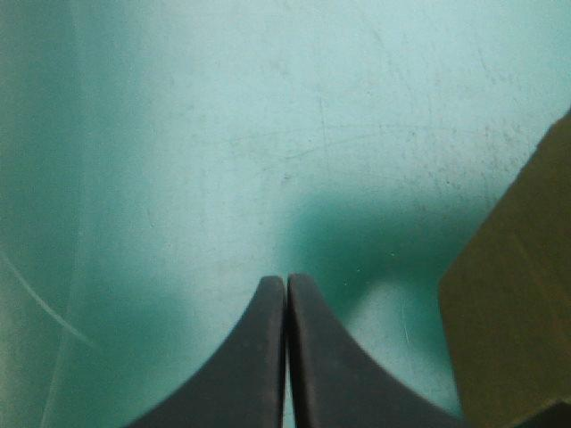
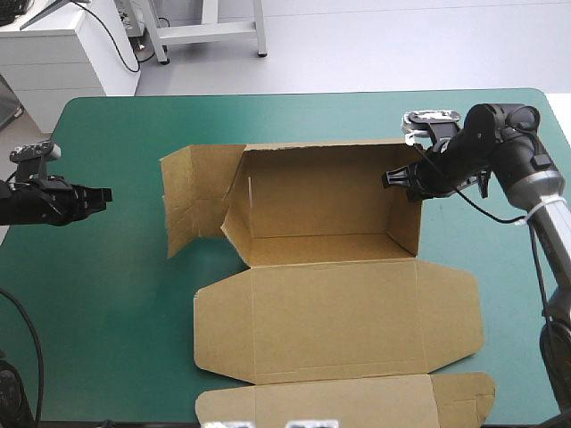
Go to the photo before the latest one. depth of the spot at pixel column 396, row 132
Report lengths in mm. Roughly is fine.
339

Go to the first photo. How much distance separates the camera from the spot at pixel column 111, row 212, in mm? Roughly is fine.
262

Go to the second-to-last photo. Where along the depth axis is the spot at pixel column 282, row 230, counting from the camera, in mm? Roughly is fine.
293

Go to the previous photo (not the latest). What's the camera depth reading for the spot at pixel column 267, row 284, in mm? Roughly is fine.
109

